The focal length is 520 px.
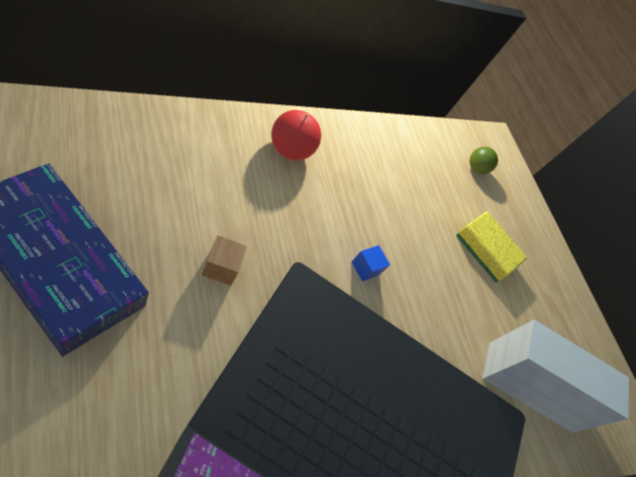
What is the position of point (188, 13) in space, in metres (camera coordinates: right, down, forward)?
(-0.177, -0.308, 0.709)

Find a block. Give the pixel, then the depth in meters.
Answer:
(556, 378), 0.563 meters

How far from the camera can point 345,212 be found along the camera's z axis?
2.207 feet

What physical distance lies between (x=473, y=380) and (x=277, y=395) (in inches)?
9.44

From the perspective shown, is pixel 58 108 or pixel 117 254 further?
pixel 58 108

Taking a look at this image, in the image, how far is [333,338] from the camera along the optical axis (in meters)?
0.562

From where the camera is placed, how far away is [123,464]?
0.442 metres

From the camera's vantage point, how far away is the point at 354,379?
21.55 inches

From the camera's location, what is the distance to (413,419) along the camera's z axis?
0.550 metres

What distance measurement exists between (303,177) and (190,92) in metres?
0.294

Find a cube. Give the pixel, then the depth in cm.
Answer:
[224, 260], 53.6 cm

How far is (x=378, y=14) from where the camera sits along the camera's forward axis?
2.591ft

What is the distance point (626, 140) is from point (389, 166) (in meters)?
0.515

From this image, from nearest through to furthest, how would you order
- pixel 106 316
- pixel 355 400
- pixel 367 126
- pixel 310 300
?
pixel 106 316
pixel 355 400
pixel 310 300
pixel 367 126

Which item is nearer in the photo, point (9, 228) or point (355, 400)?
point (9, 228)

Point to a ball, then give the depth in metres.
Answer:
(483, 160), 0.778 metres

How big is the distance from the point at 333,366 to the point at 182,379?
0.155 m

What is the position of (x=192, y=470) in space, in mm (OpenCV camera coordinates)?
(-90, 167, 374)

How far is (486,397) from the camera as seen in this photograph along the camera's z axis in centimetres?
59.6

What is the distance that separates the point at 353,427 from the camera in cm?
52.0
